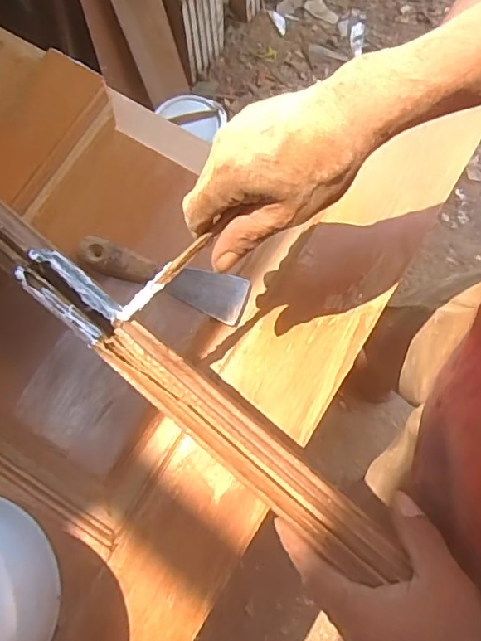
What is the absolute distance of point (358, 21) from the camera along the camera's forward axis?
5.118 feet

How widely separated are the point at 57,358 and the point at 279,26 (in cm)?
136.7

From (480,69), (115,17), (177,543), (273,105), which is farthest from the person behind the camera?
(115,17)

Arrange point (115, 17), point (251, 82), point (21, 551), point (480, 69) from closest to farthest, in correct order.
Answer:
point (480, 69) < point (21, 551) < point (115, 17) < point (251, 82)

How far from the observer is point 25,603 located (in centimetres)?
41.4

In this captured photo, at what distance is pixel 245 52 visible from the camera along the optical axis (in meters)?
1.511

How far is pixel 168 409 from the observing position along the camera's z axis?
1.258ft

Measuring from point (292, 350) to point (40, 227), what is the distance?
28.2 cm

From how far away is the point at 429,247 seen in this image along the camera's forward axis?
1398 millimetres

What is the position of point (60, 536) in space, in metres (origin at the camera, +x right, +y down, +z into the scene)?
(-0.158, 0.190, 0.485)

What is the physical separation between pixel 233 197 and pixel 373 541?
0.240 metres

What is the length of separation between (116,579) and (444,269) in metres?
1.124

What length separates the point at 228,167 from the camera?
1.071 ft

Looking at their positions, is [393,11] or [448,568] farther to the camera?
[393,11]

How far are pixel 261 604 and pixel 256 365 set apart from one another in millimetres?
971

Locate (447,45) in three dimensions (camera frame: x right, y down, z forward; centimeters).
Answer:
(11.8, -15.7, 30.6)

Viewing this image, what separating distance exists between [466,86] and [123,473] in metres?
0.416

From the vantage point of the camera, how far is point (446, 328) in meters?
0.604

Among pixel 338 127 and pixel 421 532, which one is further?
pixel 421 532

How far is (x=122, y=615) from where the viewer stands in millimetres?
473

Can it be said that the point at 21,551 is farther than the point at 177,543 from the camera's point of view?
No

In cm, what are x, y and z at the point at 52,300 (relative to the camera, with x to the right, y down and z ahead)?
(-14.0, -1.5, 40.7)

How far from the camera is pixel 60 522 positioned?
490mm
